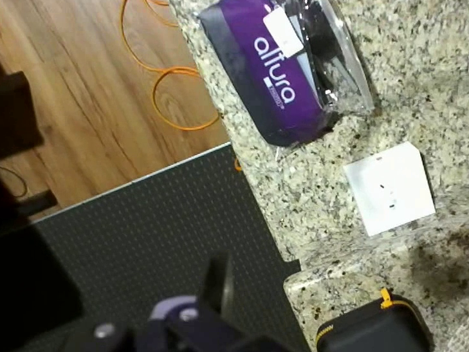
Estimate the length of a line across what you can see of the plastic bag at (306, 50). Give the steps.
Physical size: about 15.3 cm
Edge pixels: (234, 84), (347, 31)
Size in pixels = sqrt((347 - 234)^2 + (84 - 31)^2) = 125 px
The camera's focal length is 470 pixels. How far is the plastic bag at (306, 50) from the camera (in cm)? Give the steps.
Depth = focal length * physical size / size in pixels = 470 * 15.3 / 125 = 57.5 cm
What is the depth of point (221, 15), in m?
0.543
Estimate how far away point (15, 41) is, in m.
1.364
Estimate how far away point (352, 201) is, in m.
0.707
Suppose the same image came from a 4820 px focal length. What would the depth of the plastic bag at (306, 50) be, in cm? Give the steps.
Depth = focal length * physical size / size in pixels = 4820 * 15.3 / 125 = 590.0 cm
